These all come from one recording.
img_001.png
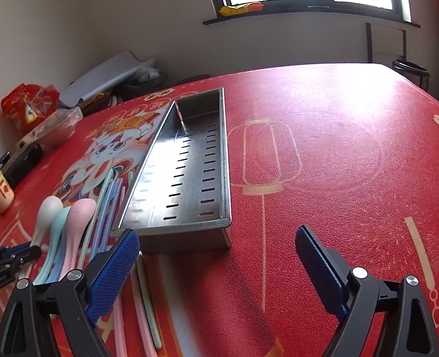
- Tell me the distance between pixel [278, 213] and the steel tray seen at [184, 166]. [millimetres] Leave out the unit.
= 136
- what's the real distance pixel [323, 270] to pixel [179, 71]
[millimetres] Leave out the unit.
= 1375
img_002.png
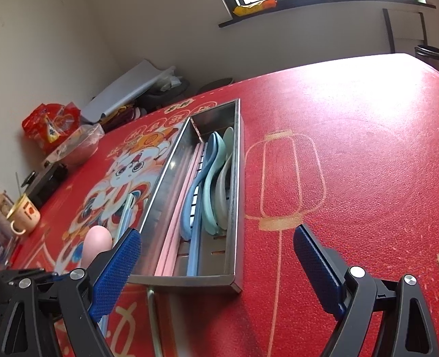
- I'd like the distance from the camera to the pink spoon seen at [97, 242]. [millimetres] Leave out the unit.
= 216
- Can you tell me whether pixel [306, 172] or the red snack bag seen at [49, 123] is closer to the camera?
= pixel [306, 172]
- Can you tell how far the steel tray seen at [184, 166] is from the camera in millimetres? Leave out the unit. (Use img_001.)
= 260
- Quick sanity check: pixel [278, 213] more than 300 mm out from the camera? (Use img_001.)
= No
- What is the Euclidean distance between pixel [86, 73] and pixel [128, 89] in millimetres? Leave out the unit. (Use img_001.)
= 413
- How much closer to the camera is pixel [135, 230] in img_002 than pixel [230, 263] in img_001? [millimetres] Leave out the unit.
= 43
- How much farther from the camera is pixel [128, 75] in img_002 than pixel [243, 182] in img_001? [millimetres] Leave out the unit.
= 885
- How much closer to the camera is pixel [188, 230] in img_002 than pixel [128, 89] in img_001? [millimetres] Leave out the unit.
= 789
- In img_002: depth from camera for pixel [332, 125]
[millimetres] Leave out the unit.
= 243
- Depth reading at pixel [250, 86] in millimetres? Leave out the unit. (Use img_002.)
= 476
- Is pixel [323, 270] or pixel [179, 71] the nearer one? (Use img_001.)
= pixel [323, 270]
